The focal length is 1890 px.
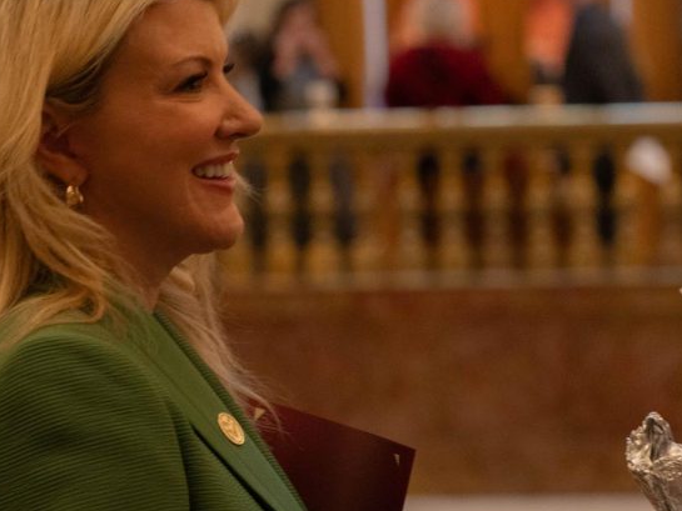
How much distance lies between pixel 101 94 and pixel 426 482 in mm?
6755

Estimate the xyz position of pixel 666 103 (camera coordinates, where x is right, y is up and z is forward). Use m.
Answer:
(2.28, 1.07, 13.20)

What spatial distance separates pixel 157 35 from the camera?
2188 millimetres

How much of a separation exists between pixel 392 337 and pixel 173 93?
6712 millimetres

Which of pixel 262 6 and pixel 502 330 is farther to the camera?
pixel 262 6

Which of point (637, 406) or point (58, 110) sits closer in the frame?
point (58, 110)

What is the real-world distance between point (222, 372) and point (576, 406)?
6656 mm

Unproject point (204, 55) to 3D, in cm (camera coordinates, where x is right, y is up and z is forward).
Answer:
(-16, 24, 223)

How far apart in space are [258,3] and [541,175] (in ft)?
13.9

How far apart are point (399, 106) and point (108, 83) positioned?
7.03 meters

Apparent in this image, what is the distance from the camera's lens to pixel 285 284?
8975mm

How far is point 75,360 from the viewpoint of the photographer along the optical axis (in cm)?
187

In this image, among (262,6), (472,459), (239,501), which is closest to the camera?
(239,501)

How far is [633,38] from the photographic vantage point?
13345 millimetres

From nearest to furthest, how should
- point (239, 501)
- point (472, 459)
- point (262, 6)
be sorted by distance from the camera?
point (239, 501) < point (472, 459) < point (262, 6)

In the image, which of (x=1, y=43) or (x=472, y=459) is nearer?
(x=1, y=43)

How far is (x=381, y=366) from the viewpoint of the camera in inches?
350

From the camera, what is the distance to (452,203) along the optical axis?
29.2 feet

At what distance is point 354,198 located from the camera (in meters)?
9.04

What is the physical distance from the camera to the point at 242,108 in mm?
2313

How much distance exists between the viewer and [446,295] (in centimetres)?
885

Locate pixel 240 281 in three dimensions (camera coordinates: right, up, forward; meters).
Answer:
(-0.47, -0.12, 8.99)

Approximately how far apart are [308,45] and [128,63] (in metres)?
7.28
